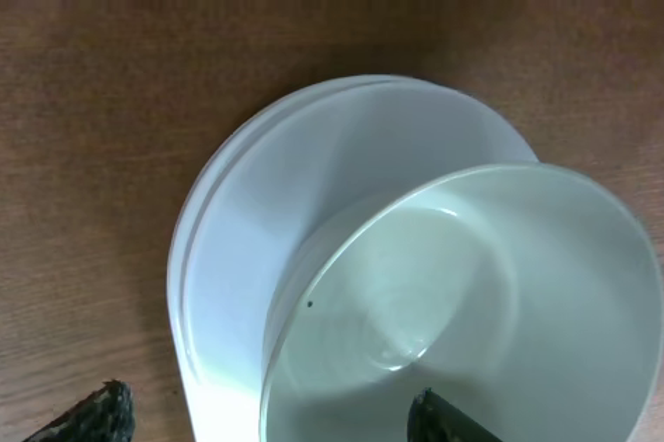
Operator: What direction, left or right, puts the gripper in line with the scale near (236, 253)?
Robot: left
Operator: left or right of the gripper, the bowl near (462, 293)?
Robot: right
Operator: Is the bowl near (462, 293) still farther away than 9 centimetres along the line the tool tip is pointing? (Y/N)
Robot: N
Operator: How far should I advance the hand so its fingertips are level with the scale near (236, 253)? Round it.
Robot: approx. 6 centimetres
Operator: Homework: in the wrist camera image, how far above or below the gripper axis is the scale near (236, 253)? Round it.
Robot: 1 centimetre up
